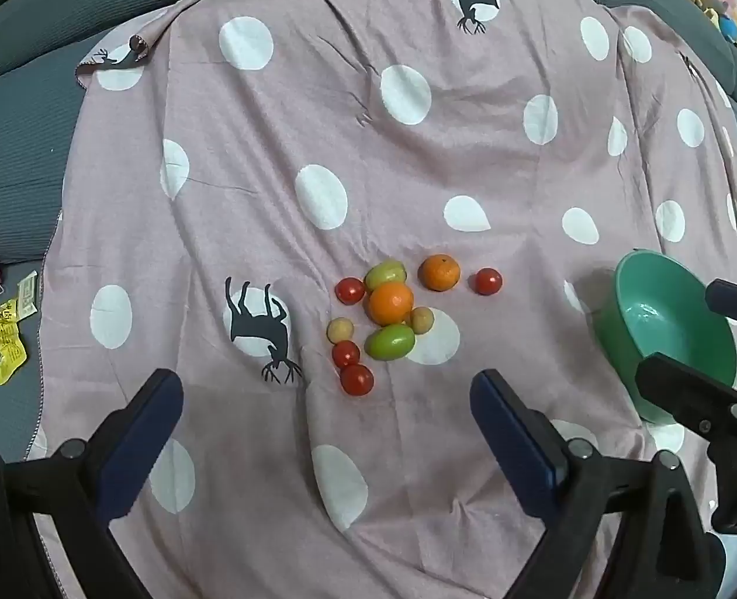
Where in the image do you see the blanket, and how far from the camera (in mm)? 388,153, 404 mm
